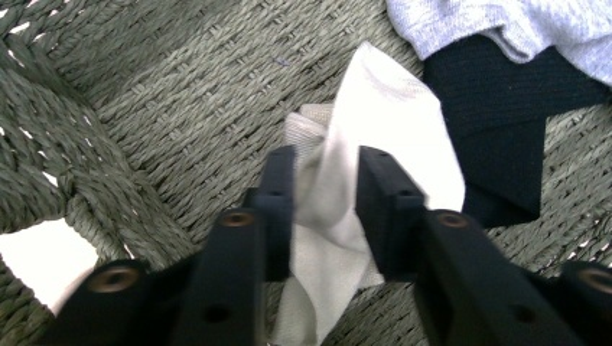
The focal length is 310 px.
pixel <124, 140> vs pixel <87, 185> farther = Pixel <124, 140>
range pixel <124, 140> to pixel <240, 274> = 0.136 m
viewer distance to pixel <570, 143> = 0.176 m
